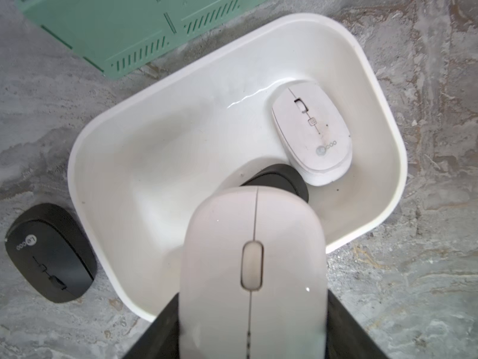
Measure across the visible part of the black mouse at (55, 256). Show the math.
Real span: about 9.6 cm
Endpoints: (22, 213), (83, 293)
Apparent span = sqrt((83 - 22)^2 + (293 - 213)^2) = 101 px
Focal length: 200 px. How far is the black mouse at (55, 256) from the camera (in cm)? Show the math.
Distance = focal length * real span / apparent span = 200 * 9.6 / 101 = 19.0 cm
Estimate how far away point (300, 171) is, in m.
0.196
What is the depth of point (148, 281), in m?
0.180
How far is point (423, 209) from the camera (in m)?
0.220
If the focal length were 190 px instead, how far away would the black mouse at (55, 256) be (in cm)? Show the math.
Distance = focal length * real span / apparent span = 190 * 9.6 / 101 = 18.1 cm
